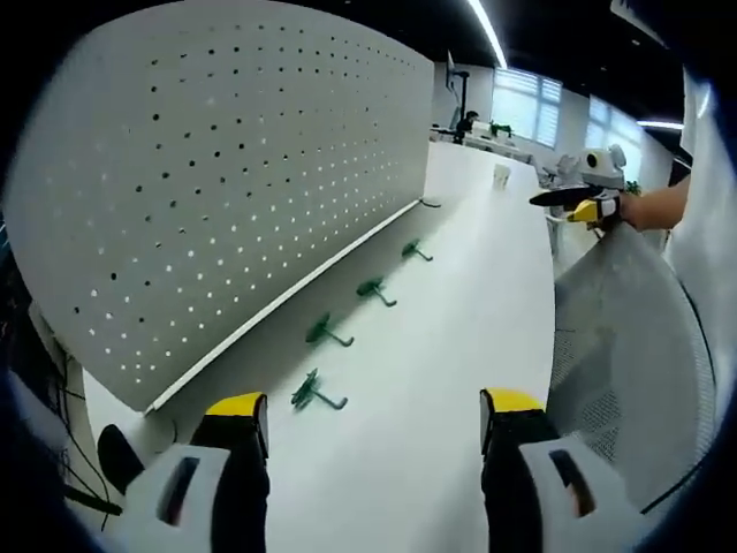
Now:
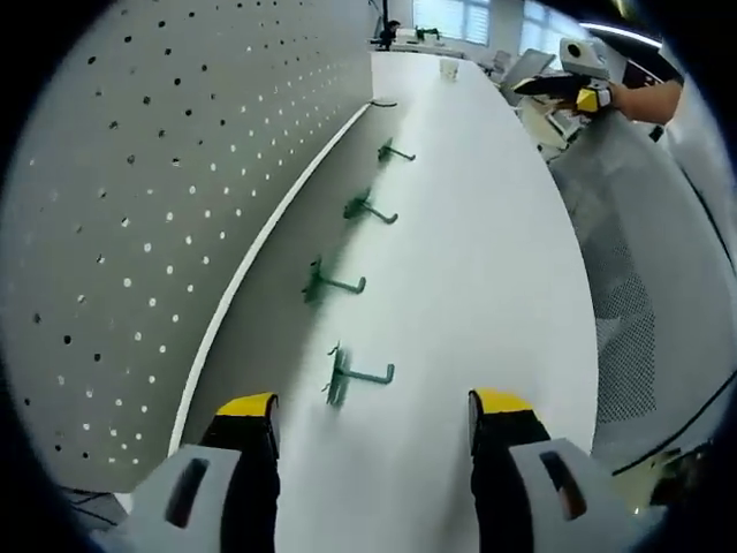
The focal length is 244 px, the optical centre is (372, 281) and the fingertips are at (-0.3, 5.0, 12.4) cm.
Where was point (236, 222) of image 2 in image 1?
[265, 281]
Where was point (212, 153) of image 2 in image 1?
[255, 207]
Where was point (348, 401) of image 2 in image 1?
[308, 409]
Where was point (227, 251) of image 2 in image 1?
[252, 300]
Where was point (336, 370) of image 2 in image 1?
[308, 387]
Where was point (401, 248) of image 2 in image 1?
[394, 324]
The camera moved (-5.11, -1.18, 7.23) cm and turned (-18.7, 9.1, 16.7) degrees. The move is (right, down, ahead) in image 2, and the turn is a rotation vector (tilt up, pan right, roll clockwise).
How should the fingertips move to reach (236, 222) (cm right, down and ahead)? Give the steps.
Match in image 1: (265, 281)
Lens distortion: too large to triangulate
Estimated depth ≈ 18.6 cm
Right of the camera ≈ -11.9 cm
Down from the camera ≈ -5.1 cm
From the fingertips = (right, down, depth) − fingertips = (-11.9, -5.1, 18.6) − (-0.3, 5.0, 12.4) = (-11.6, -10.1, 6.2) cm
If I closed now, would that point be between the fingertips? no
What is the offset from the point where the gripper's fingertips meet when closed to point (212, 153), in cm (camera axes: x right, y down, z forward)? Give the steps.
Match in image 1: (255, 207)
Lens distortion: too large to triangulate
Estimated depth ≈ 13.4 cm
Right of the camera ≈ -11.9 cm
Down from the camera ≈ -9.5 cm
From the fingertips = (right, down, depth) − fingertips = (-11.9, -9.5, 13.4) − (-0.3, 5.0, 12.4) = (-11.6, -14.5, 1.0) cm
If I closed now, would that point be between the fingertips? no
